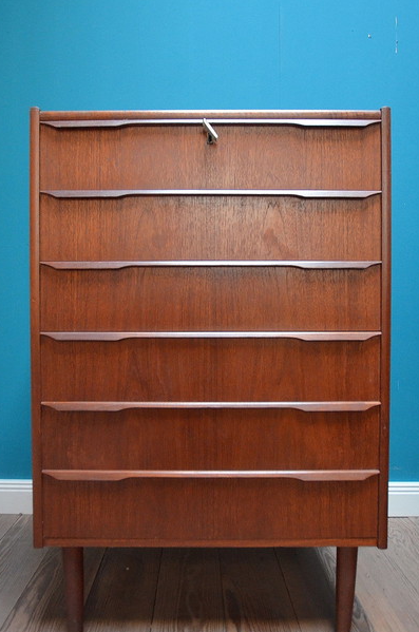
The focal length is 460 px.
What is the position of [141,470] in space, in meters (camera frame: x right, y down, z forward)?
(-0.13, 0.29, 0.87)

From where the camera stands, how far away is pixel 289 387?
869mm

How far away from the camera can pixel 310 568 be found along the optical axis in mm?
1212

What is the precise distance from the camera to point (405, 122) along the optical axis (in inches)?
56.6

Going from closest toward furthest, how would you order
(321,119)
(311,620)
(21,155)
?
(321,119), (311,620), (21,155)

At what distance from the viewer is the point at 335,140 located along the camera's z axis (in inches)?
33.7

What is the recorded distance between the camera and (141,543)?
0.88 m

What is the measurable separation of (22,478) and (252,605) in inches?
32.6

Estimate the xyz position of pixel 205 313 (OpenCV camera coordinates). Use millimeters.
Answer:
(-8, -4, 862)

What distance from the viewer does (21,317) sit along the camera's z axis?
4.70ft

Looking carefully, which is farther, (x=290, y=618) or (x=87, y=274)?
(x=290, y=618)

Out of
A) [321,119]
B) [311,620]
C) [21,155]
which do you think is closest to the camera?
[321,119]

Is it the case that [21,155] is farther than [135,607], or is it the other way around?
[21,155]

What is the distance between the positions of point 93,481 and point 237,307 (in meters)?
0.43

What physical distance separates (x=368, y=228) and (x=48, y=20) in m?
1.21

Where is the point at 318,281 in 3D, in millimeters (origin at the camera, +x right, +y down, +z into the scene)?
(204, -66, 863)

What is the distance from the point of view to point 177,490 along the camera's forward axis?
87 cm

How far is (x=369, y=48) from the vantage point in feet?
4.66

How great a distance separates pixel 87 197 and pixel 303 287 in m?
0.44

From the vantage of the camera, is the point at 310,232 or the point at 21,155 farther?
the point at 21,155

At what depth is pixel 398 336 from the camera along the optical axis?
147cm

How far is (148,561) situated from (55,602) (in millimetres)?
269

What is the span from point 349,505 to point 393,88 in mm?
1241
